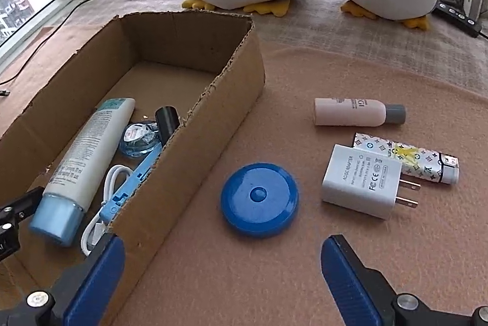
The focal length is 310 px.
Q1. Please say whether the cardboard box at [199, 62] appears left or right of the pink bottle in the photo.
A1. left

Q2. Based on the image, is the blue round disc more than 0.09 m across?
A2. nope

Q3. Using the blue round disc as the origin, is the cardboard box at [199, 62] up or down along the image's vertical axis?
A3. up

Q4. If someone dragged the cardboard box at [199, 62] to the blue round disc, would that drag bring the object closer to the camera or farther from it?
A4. closer

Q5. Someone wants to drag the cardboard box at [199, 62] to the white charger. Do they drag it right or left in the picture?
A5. right

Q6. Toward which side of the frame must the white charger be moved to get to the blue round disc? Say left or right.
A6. left

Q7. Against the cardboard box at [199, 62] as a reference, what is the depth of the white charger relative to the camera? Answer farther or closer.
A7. closer

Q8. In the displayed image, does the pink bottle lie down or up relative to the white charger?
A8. up

